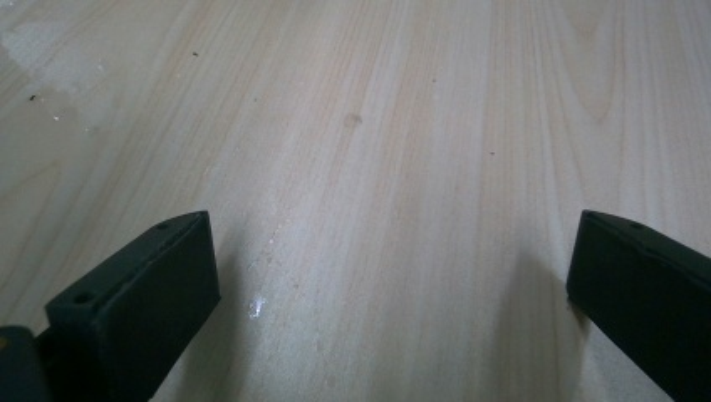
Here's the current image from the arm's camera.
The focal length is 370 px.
From where the picture was taken, the spot at (x=331, y=268) is about 9.9 centimeters away.
Along the camera's viewing axis, the spot at (x=344, y=89) is 12.8 centimeters out.
The range from the camera to the spot at (x=559, y=129) is 12.1 centimeters.
